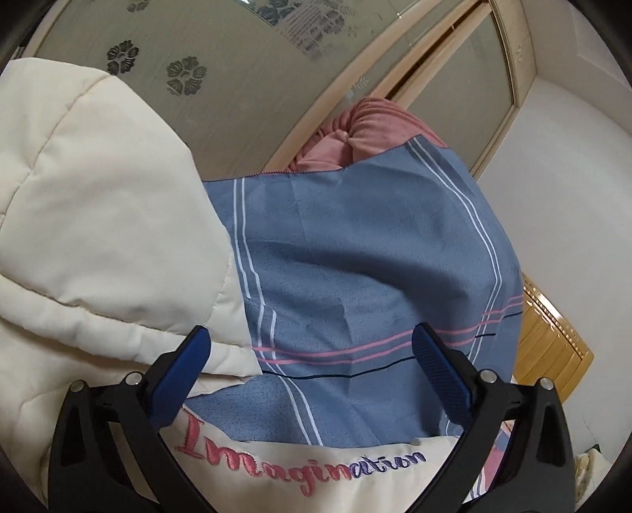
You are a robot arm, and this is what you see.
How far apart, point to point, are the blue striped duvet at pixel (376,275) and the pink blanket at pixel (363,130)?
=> 32.9 centimeters
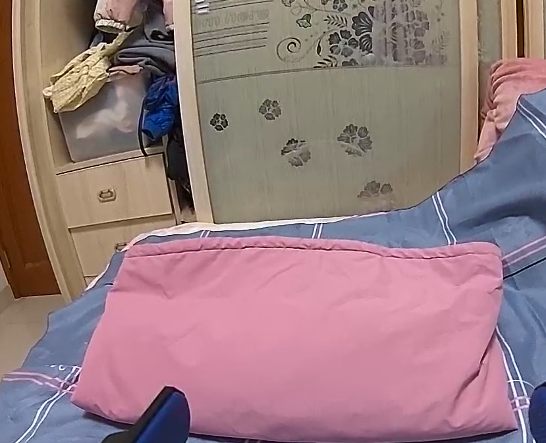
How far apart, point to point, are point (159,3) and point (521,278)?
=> 132.8 centimeters
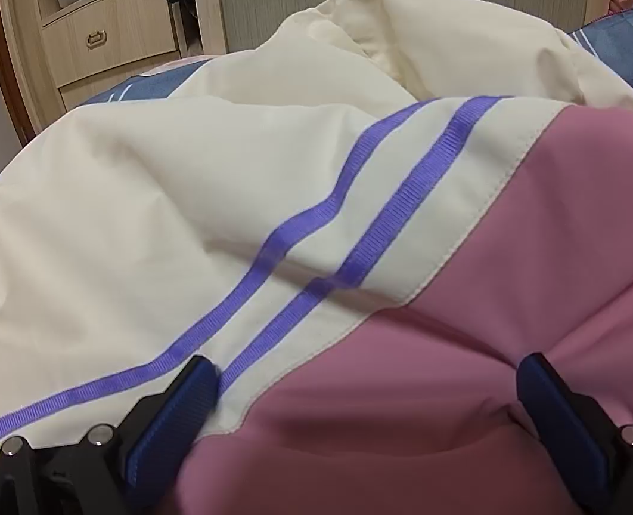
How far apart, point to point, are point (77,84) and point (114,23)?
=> 22.1 centimeters
